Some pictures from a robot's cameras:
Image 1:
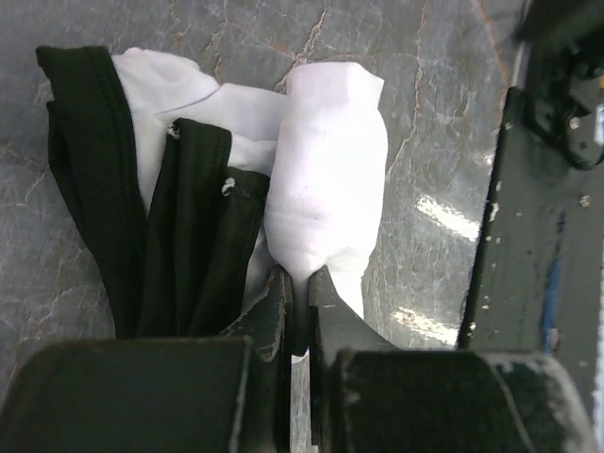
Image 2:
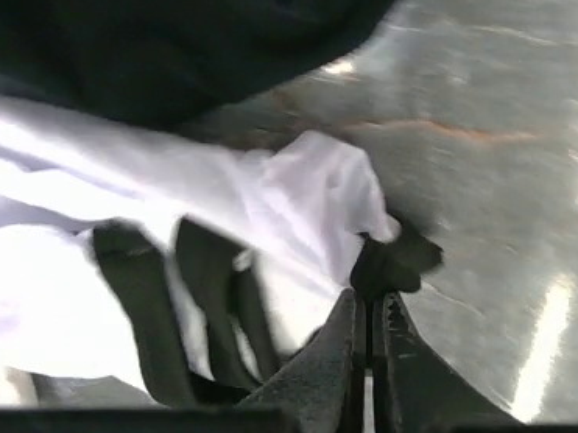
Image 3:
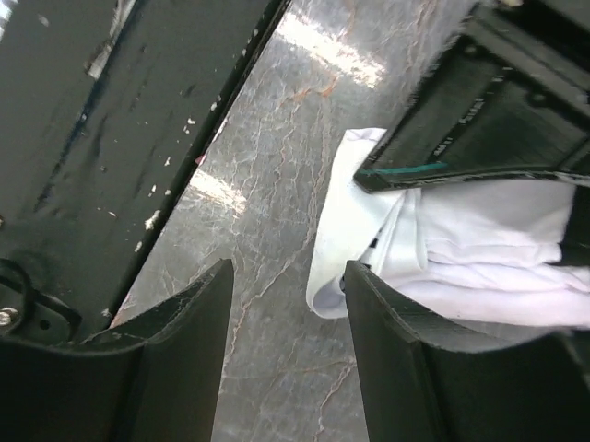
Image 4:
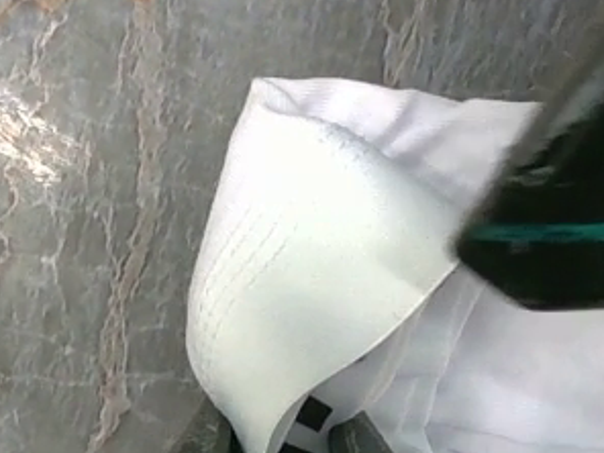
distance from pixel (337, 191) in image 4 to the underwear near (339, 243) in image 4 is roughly 0.8 centimeters
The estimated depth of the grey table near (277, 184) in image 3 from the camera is 20.1 centimeters.
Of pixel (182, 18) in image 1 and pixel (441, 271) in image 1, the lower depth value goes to pixel (182, 18) in image 1.
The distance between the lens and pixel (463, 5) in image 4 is 14.2 centimeters.
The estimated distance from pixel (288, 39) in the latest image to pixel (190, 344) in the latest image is 5.4 centimeters.
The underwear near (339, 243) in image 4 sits 11.9 centimeters from the camera.
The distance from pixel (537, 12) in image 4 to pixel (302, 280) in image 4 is 6.6 centimeters.
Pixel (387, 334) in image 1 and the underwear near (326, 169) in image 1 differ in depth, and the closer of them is the underwear near (326, 169) in image 1.
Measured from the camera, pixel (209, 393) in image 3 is 11.0 centimeters away.
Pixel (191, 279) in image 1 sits 12.0 centimeters from the camera.
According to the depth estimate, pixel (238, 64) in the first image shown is 16.8 centimeters from the camera.
